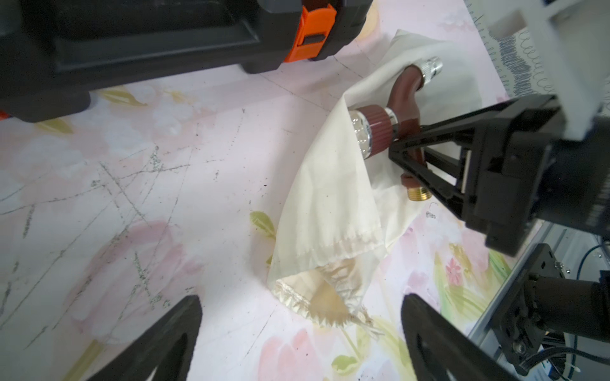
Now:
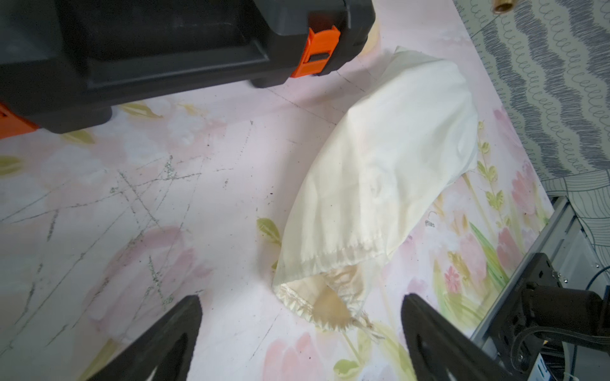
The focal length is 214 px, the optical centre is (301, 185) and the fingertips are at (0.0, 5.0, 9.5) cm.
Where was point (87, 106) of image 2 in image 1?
[59, 92]
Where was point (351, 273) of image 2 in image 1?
[349, 267]
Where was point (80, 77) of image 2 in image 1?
[46, 58]
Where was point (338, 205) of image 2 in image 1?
[334, 196]
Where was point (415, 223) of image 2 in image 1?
[415, 214]
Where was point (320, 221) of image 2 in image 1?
[315, 213]
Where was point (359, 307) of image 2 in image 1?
[357, 303]
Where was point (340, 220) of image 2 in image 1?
[336, 211]
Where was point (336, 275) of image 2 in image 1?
[334, 269]
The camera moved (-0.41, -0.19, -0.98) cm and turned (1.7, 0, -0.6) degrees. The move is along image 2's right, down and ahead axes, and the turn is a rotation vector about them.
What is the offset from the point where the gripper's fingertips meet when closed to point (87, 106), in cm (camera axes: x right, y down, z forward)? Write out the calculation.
Same point in image 1: (59, 92)
Lens distortion: small
With the camera's turn undone = (59, 92) rotated by (-1.7, 0, 0.6) degrees = (63, 97)
Shift in x = 63 - 87 = -24 px
Pixels from centre = 63 - 301 = -238 px
Depth = (focal length * move right - pixels from centre * move ahead) / shift = (214 * (-0.41) - (-238) * (-0.98)) / (-24) = (-87.74 - 233.24) / (-24) = -320.98 / (-24) = 13.4 cm
Right of the camera ~ -13.4 cm
Down from the camera ~ -4.6 cm
From the fingertips = (right, down, depth) - fingertips = (-13.4, -4.6, 13.4) - (0.0, 5.0, 9.5) = (-13.4, -9.6, 3.9) cm
Is that point where the fingertips would close? no
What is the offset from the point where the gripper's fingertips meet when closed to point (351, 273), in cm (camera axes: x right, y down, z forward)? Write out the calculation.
Same point in image 1: (349, 267)
Lens distortion: small
With the camera's turn undone = (349, 267) rotated by (-1.7, 0, 0.6) degrees = (349, 275)
Shift in x = 349 - 351 = -2 px, too small to triangulate
Estimated depth ~ 16.5 cm
Right of the camera ~ 3.9 cm
Down from the camera ~ 6.4 cm
From the fingertips = (right, down, depth) - fingertips = (3.9, 6.4, 16.5) - (0.0, 5.0, 9.5) = (3.9, 1.4, 7.0) cm
Is that point where the fingertips would close? no
